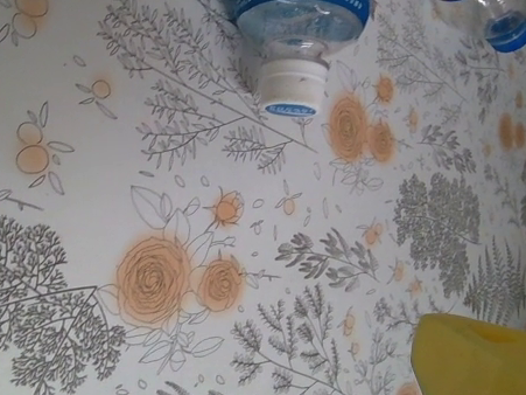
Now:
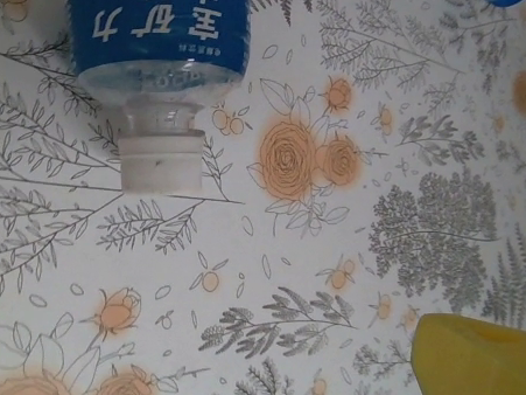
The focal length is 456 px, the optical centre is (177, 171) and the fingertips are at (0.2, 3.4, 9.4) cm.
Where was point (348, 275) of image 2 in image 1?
[377, 235]
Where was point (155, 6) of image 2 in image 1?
out of view
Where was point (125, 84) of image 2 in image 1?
[289, 18]
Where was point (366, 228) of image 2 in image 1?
[393, 201]
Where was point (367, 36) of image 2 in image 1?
[407, 51]
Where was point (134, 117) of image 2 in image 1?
[281, 47]
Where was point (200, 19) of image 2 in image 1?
out of view
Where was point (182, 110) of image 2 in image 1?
[319, 47]
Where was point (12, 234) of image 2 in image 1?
[171, 123]
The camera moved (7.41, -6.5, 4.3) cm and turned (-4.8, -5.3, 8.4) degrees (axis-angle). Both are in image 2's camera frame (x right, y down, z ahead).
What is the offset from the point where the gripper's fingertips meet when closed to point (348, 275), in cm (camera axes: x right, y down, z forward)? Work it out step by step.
In image 1: (377, 235)
Lens distortion: small
With the camera's turn undone = (377, 235) rotated by (4.8, 5.3, -8.4) degrees = (433, 164)
Disparity in y = 164 - 275 = -111 px
Pixels from centre = 164 - 171 = -7 px
Depth = (focal length * move down - pixels from centre * move ahead) / disparity = (456 * (-6.5) - (-7) * 4.3) / (-111) = (-2964 - (-30.1)) / (-111) = -2933.9 / (-111) = 26.4 cm
Right of the camera = (x - centre x) * depth / focal length = (348 - 177) * 26.4 / 456 = 9.9 cm
Down from the camera = (y - centre y) * depth / focal length = (275 - 171) * 26.4 / 456 = 6.0 cm
Offset = (right, down, depth) - fingertips = (9.9, 6.0, 26.4) - (0.2, 3.4, 9.4) = (9.7, 2.6, 17.0) cm
Would the fingertips close on that exact spot? no
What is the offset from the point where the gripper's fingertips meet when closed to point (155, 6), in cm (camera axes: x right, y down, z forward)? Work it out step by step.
In image 1: out of view, so can't triangulate
Estimated depth ~ 13.7 cm
Right of the camera = (x - centre x) * depth / focal length = (155 - 177) * 13.7 / 456 = -0.7 cm
Down from the camera = (y - centre y) * depth / focal length = (6 - 171) * 13.7 / 456 = -5.0 cm
Offset = (right, down, depth) - fingertips = (-0.7, -5.0, 13.7) - (0.2, 3.4, 9.4) = (-0.9, -8.4, 4.3) cm
Would the fingertips close on that exact spot? no
